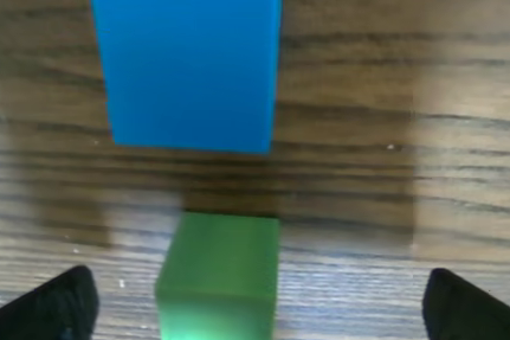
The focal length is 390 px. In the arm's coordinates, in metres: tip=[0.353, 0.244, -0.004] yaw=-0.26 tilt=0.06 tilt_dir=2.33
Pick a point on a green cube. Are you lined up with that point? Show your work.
Green cube: pixel (220, 288)
Going straight down, the gripper lands at: (261, 286)
Gap right in the picture ≈ -0.008 m
Gap up in the picture ≈ 0.011 m
Picture right, in the arm's axes = (cos(yaw), sin(yaw)) = (cos(-0.26), sin(-0.26)) = (0.966, -0.257)
Picture up, in the arm's axes = (-sin(yaw), cos(yaw)) = (0.257, 0.966)
Move = gap right × picture right + gap up × picture up = -0.008 × (0.966, -0.257) + 0.011 × (0.257, 0.966) = (-0.005, 0.013) m
Target = tip + move = (0.353, 0.244) + (-0.005, 0.013) = (0.348, 0.257) m
Length of the move = √((-0.005)² + 0.013²) = 0.014 m
Lined up (within 0.02 m)? 0.014 < 0.02, so yes
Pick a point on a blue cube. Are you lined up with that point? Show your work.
Blue cube: pixel (188, 58)
Going straight down, the gripper lands at: (261, 286)
Gap right in the picture ≈ -0.012 m
Gap up in the picture ≈ 0.060 m
Picture right, in the arm's axes = (cos(yaw), sin(yaw)) = (cos(-0.26), sin(-0.26)) = (0.966, -0.257)
Picture up, in the arm's axes = (-sin(yaw), cos(yaw)) = (0.257, 0.966)
Move = gap right × picture right + gap up × picture up = -0.012 × (0.966, -0.257) + 0.060 × (0.257, 0.966) = (0.004, 0.061) m
Target = tip + move = (0.353, 0.244) + (0.004, 0.061) = (0.357, 0.305) m
Length of the move = √(0.004² + 0.061²) = 0.061 m
Lined up (within 0.02 m)? 0.061 ≥ 0.02, so no
